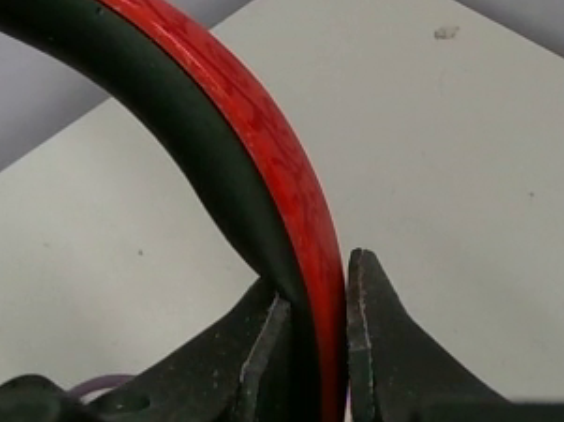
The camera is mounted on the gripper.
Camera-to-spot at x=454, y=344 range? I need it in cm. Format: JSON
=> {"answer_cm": 63.9}
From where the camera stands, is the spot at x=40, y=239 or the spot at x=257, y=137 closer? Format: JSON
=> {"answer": "spot at x=257, y=137"}
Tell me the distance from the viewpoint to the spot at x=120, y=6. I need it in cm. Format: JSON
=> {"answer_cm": 11.1}
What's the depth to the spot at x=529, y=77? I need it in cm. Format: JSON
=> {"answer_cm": 79.8}
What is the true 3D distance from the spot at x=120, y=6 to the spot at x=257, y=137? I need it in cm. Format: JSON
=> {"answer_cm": 2.8}
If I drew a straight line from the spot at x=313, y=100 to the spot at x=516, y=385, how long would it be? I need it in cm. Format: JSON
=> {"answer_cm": 41.7}
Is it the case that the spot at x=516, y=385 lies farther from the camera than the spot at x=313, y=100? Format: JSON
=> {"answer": false}
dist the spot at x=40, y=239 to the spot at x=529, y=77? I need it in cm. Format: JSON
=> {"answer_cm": 58.0}
